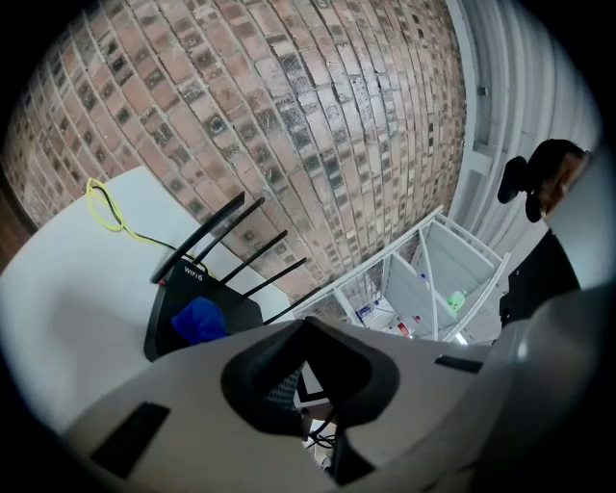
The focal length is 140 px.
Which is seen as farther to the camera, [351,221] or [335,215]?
[351,221]

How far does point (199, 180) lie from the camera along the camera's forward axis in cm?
33.7

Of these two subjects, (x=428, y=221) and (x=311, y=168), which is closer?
(x=311, y=168)

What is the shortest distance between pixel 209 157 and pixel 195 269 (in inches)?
11.70

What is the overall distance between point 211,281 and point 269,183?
326 millimetres

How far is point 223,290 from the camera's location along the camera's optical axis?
0.30 m

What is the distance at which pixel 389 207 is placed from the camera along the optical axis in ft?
2.37

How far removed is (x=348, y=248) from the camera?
0.80 meters

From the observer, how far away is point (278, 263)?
2.143ft

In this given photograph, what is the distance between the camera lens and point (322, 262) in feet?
2.55

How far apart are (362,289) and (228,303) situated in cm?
123.1

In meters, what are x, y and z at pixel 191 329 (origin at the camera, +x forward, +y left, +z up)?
(0.156, 0.166, -0.119)

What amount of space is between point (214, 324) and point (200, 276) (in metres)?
0.13

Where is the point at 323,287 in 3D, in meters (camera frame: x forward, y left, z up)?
(0.954, -0.106, -0.282)

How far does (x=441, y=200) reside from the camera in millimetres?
949

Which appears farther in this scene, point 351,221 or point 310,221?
point 351,221

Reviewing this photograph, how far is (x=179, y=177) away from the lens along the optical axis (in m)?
0.30
